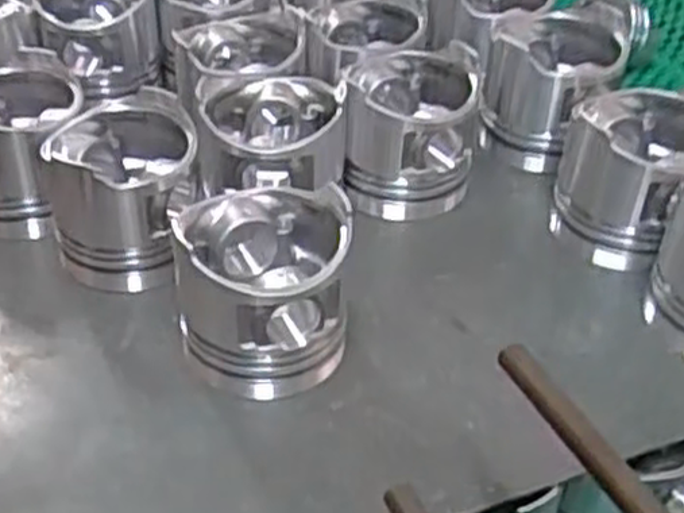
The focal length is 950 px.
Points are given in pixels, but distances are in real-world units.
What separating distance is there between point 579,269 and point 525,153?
0.12 m

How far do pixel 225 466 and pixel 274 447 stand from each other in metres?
0.03

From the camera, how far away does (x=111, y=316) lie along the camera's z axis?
57.9 cm

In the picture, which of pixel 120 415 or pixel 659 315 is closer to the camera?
pixel 120 415

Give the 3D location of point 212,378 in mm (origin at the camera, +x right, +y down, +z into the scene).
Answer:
(-74, 70, 538)

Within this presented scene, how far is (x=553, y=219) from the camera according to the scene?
2.255 ft

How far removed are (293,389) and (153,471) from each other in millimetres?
93

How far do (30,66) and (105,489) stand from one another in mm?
335

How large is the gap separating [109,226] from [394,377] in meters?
0.19

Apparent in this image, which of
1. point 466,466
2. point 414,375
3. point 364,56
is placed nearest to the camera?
point 466,466

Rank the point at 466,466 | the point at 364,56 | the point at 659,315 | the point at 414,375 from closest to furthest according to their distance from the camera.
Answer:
the point at 466,466, the point at 414,375, the point at 659,315, the point at 364,56

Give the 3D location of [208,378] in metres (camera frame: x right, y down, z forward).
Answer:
(-0.076, 0.070, 0.538)

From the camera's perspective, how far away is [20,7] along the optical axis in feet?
2.54

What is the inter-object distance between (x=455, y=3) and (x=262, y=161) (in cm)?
26.3

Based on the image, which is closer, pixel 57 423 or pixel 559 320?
pixel 57 423

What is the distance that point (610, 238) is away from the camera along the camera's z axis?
2.090ft

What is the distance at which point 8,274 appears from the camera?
2.030 ft

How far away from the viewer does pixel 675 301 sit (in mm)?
586

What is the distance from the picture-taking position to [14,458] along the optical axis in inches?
19.39

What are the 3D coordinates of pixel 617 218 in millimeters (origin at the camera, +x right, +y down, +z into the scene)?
(175, -24, 628)

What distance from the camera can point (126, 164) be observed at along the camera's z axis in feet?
2.08

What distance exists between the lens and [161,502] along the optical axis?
1.509 feet

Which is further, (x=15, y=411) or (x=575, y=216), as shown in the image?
(x=575, y=216)
